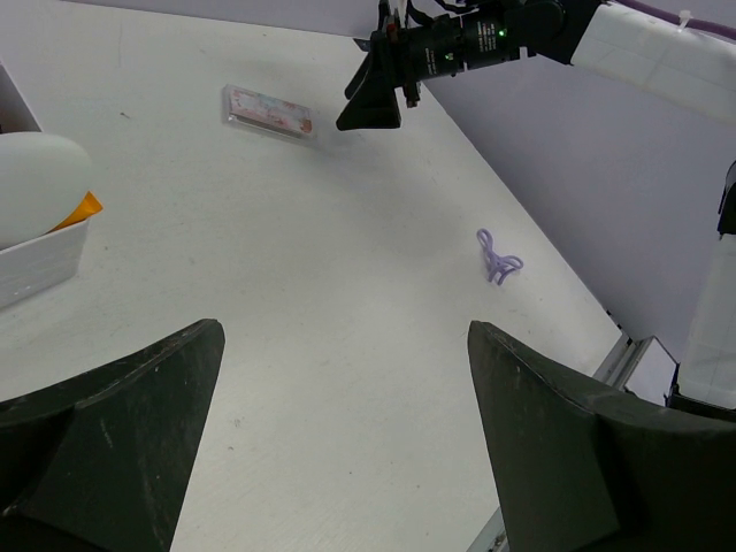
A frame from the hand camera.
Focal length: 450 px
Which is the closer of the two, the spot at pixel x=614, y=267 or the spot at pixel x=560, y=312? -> Closer: the spot at pixel x=560, y=312
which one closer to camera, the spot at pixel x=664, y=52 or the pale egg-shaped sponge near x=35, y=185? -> It looks like the pale egg-shaped sponge near x=35, y=185 is nearer.
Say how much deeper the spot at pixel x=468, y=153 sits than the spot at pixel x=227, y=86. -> 25.9 centimeters farther.
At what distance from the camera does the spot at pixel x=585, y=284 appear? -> About 84.2 centimeters from the camera.
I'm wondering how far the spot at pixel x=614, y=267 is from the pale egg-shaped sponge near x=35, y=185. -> I'd say 84.7 centimeters.
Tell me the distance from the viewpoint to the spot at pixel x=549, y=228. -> That's 85.9 centimeters.
